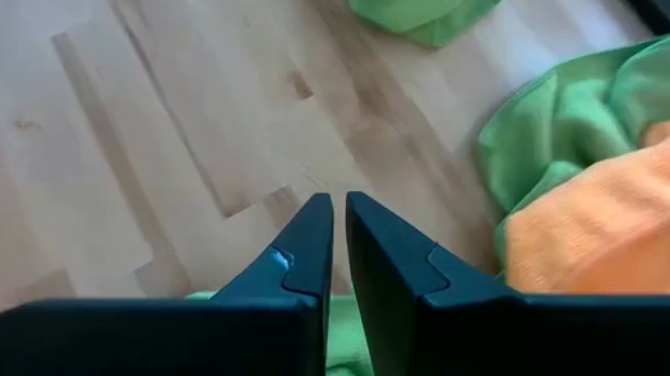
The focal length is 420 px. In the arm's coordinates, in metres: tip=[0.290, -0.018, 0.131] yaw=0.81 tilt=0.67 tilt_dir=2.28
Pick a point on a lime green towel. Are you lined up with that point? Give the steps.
Lime green towel: at (349, 352)
Where the gripper would land if it went straight down: (305, 247)
Offset right in the image ≈ 0.020 m
Offset up in the image ≈ -0.051 m
Image right, in the arm's axes = (cos(yaw), sin(yaw)) = (cos(0.81), sin(0.81)) = (0.689, 0.724)
Image up, in the arm's axes = (-sin(yaw), cos(yaw)) = (-0.724, 0.689)
Move = offset right × image right + offset up × image up = 0.020 × (0.689, 0.724) + (-0.051) × (-0.724, 0.689) = (0.051, -0.021) m
Goal = tip + move = (0.290, -0.018) + (0.051, -0.021) = (0.341, -0.039) m
Distance to move = √(0.051² + (-0.021)²) = 0.055 m
Lined up (within 0.02 m)? 0.055 ≥ 0.02, so no
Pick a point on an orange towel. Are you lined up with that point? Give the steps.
Orange towel: at (614, 235)
Where the gripper would land if it went straight down: (305, 247)
Offset right in the image ≈ 0.149 m
Offset up in the image ≈ 0.003 m
Image right, in the arm's axes = (cos(yaw), sin(yaw)) = (cos(0.81), sin(0.81)) = (0.689, 0.724)
Image up, in the arm's axes = (-sin(yaw), cos(yaw)) = (-0.724, 0.689)
Move = offset right × image right + offset up × image up = 0.149 × (0.689, 0.724) + 0.003 × (-0.724, 0.689) = (0.100, 0.110) m
Goal = tip + move = (0.290, -0.018) + (0.100, 0.110) = (0.390, 0.092) m
Distance to move = √(0.100² + 0.110²) = 0.149 m
Lined up (within 0.02 m)? 0.149 ≥ 0.02, so no
